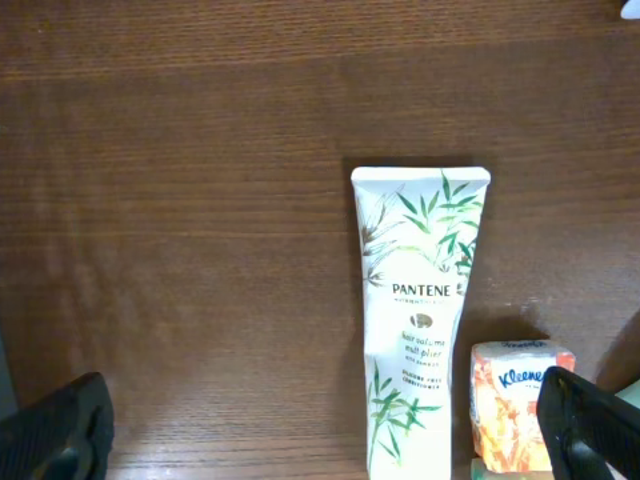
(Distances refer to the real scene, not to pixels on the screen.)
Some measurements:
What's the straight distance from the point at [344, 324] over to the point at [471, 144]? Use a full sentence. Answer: As the crow flies, the point at [344, 324] to the point at [471, 144] is 5.3 inches.
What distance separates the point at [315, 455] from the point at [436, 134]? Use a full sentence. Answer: The point at [315, 455] and the point at [436, 134] sit about 8.8 inches from each other.
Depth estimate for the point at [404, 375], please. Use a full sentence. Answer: Looking through the camera, the point at [404, 375] is about 9.4 inches away.
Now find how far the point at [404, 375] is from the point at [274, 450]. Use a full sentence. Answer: The point at [274, 450] and the point at [404, 375] are 4.7 inches apart.
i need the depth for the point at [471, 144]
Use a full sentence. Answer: Relative to the camera, the point at [471, 144] sits at a depth of 9.8 inches.
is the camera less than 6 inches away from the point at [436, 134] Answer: No
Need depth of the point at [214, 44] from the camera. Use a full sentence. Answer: The z-distance from the camera to the point at [214, 44] is 10.0 inches.
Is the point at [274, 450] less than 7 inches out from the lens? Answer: No
